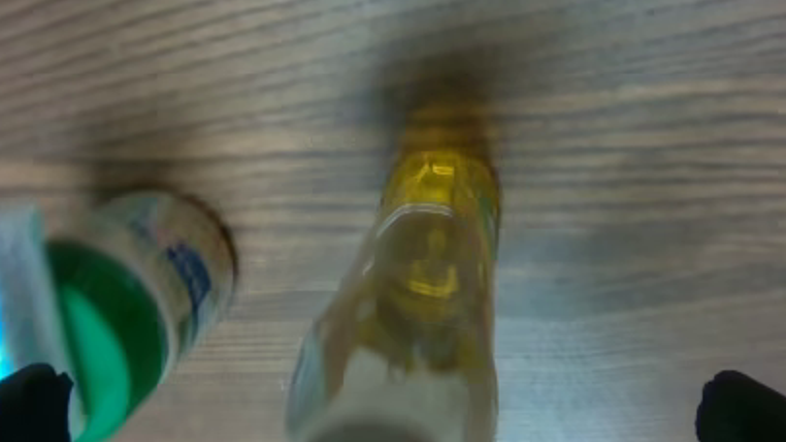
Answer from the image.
Operator: I'm the arm. In my wrist camera, how far is the bottle at (391, 419) above or below where I'm pointing?
Robot: 1.4 cm down
Operator: Along the viewing direction, how far away is the bottle at (391, 419)?
Robot: Approximately 11.0 cm
